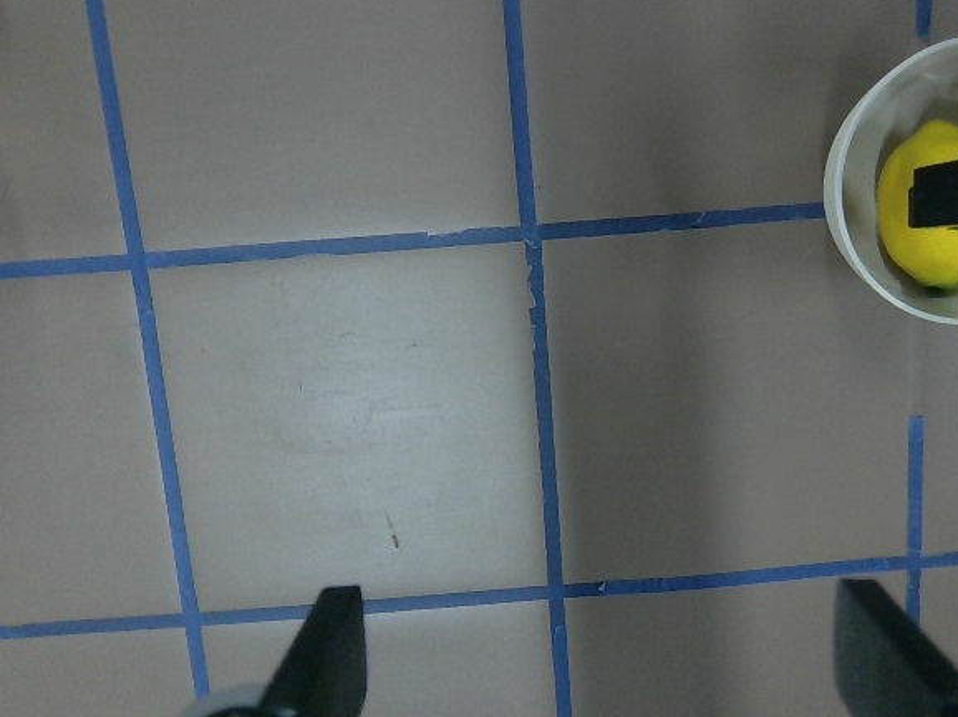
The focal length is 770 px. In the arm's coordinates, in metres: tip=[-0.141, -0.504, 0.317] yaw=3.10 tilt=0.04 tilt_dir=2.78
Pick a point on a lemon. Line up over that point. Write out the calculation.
Lemon: at (937, 257)
Where the gripper would land: (540, 350)
Offset right in the image ≈ 0.217 m
Offset up in the image ≈ 0.055 m
Image right, in the arm's axes = (cos(yaw), sin(yaw)) = (cos(3.10), sin(3.10)) = (-0.999, 0.042)
Image up, in the arm's axes = (-sin(yaw), cos(yaw)) = (-0.042, -0.999)
Move = offset right × image right + offset up × image up = 0.217 × (-0.999, 0.042) + 0.055 × (-0.042, -0.999) = (-0.219, -0.046) m
Goal = tip + move = (-0.141, -0.504) + (-0.219, -0.046) = (-0.360, -0.550) m
Length of the move = √((-0.219)² + (-0.046)²) = 0.224 m
Lined up before the move (within 0.02 m)? 0.224 ≥ 0.02, so no
